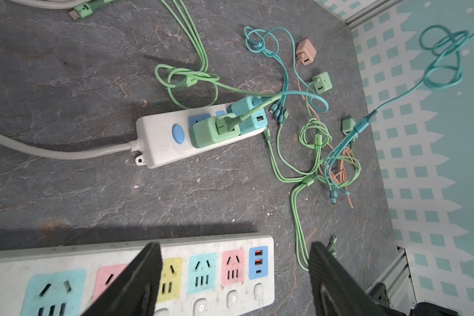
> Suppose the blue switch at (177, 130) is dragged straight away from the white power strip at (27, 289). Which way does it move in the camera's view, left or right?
right
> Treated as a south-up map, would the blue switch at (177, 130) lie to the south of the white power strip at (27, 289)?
yes
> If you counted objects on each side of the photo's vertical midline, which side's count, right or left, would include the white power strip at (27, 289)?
left
